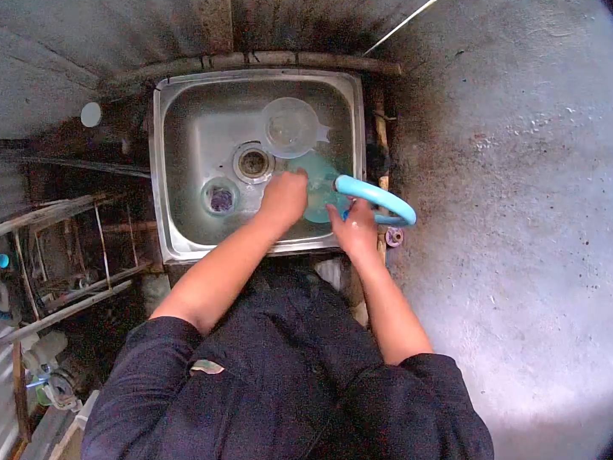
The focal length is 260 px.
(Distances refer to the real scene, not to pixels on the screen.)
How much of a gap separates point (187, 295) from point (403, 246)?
20.17 inches

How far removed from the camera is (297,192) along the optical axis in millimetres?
444

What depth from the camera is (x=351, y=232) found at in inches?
18.48

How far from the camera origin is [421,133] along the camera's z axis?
507mm

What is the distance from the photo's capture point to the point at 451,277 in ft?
1.48

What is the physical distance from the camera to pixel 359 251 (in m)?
0.46

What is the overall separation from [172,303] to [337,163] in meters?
0.48

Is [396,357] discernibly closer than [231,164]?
Yes

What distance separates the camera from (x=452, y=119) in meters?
0.40

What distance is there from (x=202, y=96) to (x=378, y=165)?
445 mm

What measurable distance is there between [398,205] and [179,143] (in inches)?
19.57

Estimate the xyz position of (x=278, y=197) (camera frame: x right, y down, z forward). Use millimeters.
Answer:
(-46, -55, 433)

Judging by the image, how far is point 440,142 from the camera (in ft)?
1.47

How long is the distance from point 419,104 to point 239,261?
496 mm

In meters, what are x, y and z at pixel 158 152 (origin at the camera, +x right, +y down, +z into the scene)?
(-0.314, -0.169, 0.482)

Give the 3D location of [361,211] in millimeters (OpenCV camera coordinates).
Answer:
(101, -34, 469)

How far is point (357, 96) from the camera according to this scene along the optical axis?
0.56 metres

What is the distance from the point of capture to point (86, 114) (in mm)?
592

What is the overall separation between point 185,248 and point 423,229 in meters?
0.54
